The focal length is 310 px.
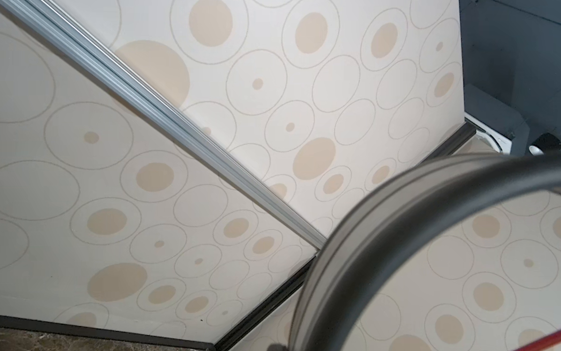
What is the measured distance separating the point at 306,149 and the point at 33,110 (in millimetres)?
436

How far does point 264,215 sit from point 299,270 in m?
0.292

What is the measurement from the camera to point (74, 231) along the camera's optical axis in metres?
0.530

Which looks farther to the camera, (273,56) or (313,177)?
(313,177)

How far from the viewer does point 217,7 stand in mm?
422

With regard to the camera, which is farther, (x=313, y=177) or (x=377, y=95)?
(x=313, y=177)

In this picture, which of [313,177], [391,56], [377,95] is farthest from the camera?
[313,177]

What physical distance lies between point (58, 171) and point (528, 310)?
909 mm

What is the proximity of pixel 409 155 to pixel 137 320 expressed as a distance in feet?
2.543

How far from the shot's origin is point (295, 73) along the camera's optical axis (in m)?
0.532

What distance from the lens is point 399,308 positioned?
0.771 metres

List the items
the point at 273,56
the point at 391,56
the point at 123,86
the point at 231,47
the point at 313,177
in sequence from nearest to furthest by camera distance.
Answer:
the point at 123,86, the point at 231,47, the point at 273,56, the point at 391,56, the point at 313,177

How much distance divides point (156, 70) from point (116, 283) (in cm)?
42.0

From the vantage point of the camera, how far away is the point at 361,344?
77.8cm

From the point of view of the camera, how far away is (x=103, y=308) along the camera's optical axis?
0.663 m

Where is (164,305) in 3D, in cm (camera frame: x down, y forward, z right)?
(28.4, 74.4, -26.9)

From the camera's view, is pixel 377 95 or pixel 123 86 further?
pixel 377 95

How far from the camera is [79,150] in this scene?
458 millimetres

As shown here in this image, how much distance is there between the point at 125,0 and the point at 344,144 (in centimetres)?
46.8

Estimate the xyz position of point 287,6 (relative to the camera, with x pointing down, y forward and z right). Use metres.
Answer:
(-0.227, 0.460, 0.012)

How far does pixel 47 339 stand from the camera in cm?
55.5

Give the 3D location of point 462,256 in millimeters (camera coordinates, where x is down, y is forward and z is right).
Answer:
(187, 752, 451)

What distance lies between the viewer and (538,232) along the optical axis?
69.5 centimetres
